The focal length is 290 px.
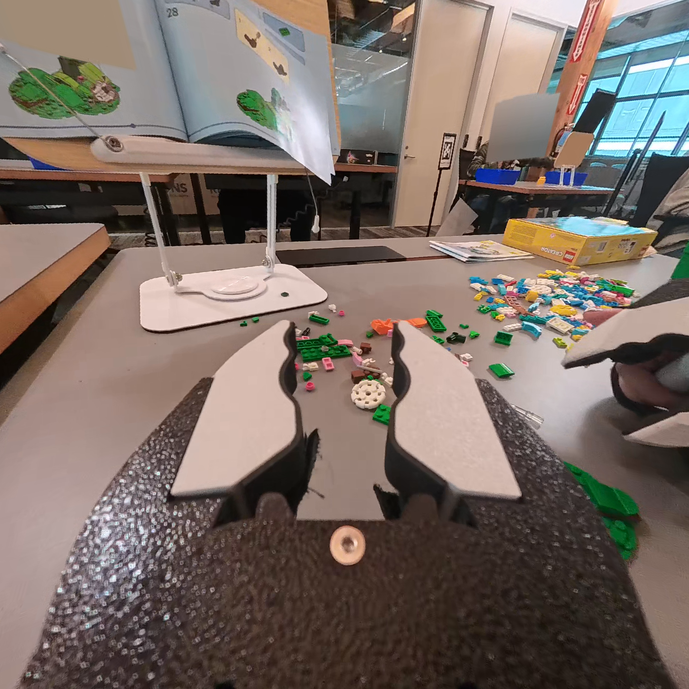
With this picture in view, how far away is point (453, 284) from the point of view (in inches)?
18.91

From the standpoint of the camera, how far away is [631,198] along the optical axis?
371.0 centimetres

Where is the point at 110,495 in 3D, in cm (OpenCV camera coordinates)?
(-4.9, 3.2, 6.0)

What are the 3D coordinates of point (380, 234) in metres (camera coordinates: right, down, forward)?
(0.495, -1.490, 3.928)

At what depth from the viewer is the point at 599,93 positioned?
2.00m

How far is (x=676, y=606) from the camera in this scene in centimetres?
13.6

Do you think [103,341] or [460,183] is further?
[460,183]

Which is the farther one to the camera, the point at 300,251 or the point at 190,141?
the point at 300,251

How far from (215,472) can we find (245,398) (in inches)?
0.91

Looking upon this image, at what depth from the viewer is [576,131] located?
2.17 m

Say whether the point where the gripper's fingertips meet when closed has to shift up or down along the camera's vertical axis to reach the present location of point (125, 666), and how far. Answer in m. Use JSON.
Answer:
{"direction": "down", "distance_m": 0.051}

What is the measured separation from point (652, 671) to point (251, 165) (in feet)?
1.30

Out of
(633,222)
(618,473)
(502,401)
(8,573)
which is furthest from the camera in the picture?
(633,222)

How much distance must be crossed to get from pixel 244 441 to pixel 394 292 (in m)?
0.40

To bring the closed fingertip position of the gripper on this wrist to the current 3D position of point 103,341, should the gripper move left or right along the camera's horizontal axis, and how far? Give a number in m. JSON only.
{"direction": "left", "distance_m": 0.241}

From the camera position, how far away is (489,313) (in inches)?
15.63

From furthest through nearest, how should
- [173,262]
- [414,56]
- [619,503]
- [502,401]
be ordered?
[414,56] → [173,262] → [619,503] → [502,401]

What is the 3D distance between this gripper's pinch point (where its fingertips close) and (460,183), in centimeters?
320.1

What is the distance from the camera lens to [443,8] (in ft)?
10.52

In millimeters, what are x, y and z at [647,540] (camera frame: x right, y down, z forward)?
(168, 109, 160)

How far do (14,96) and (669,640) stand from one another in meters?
0.51

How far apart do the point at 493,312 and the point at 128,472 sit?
42.1 centimetres

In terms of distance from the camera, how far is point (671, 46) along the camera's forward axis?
12.658ft

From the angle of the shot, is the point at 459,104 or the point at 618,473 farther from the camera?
the point at 459,104

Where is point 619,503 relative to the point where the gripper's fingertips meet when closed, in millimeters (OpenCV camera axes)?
(156, 99, 20)

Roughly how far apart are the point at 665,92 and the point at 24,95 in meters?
7.08

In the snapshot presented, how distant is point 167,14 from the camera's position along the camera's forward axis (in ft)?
0.83
